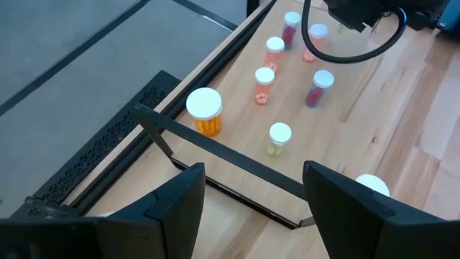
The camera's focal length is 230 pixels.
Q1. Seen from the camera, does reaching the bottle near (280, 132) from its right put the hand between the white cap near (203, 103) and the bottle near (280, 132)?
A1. no

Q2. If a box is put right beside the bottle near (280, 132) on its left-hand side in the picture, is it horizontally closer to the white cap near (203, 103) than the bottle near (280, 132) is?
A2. yes

